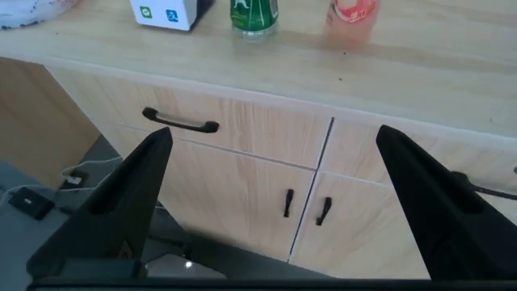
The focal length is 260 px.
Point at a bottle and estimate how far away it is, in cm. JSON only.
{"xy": [254, 13], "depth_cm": 39.2}
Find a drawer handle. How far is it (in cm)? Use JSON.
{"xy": [211, 126], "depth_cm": 45.8}
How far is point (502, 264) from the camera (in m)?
0.063
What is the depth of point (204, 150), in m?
0.564
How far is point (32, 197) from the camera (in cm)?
131.2
